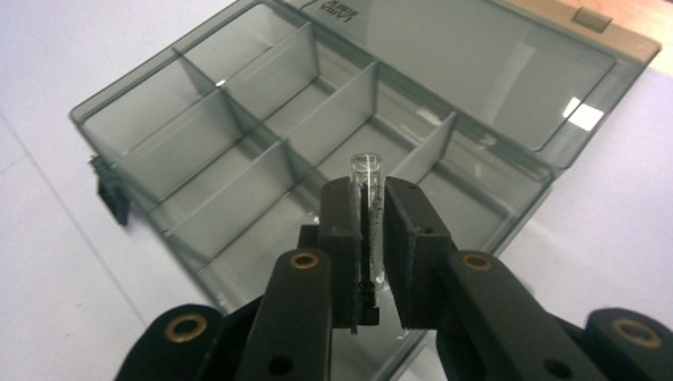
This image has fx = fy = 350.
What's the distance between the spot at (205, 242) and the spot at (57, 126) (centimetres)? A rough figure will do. about 16cm
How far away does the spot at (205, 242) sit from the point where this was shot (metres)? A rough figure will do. about 0.16m
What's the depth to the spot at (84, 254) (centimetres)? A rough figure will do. about 18cm
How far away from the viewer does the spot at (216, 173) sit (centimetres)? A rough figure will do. about 20cm
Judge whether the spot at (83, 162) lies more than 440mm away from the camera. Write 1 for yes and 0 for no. 0
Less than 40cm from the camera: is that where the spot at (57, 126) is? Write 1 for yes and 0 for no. 1
